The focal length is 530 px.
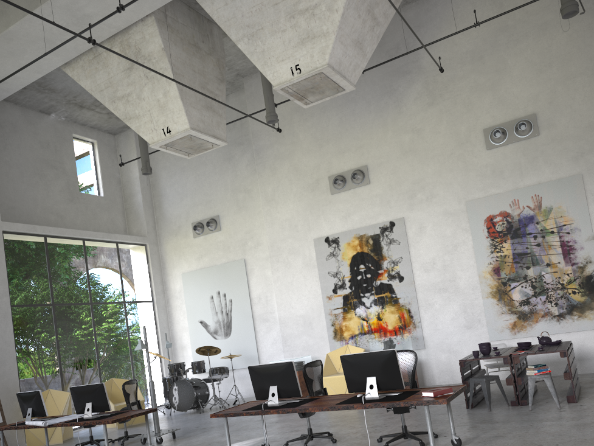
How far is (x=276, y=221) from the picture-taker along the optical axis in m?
14.0

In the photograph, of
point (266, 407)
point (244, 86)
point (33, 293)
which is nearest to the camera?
point (266, 407)

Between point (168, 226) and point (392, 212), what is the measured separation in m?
7.32

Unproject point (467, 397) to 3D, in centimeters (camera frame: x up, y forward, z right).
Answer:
(-282, 841, 277)

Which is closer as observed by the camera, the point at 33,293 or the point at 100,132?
the point at 100,132

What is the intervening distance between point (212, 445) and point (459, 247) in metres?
6.70

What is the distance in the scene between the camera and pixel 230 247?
15235 millimetres

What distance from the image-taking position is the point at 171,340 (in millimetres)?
16001

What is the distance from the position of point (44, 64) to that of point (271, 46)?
508 centimetres

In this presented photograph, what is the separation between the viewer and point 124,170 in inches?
668

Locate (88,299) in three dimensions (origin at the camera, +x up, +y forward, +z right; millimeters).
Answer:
(-4555, 31707, -12558)

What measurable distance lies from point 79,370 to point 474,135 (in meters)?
26.9

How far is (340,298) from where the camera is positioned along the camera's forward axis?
12874mm

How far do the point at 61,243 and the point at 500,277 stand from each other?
2869cm

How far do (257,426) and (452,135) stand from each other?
24.3 feet

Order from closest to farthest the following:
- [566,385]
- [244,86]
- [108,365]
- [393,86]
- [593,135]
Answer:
[566,385]
[593,135]
[393,86]
[244,86]
[108,365]

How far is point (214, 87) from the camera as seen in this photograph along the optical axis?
11.8 m

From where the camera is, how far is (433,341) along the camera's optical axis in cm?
1168

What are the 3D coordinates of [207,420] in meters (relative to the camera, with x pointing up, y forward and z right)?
(-4.27, 11.12, -1.94)

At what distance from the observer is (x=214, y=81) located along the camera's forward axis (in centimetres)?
1185

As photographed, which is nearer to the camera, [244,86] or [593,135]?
[593,135]

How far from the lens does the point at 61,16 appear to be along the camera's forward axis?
33.1 ft
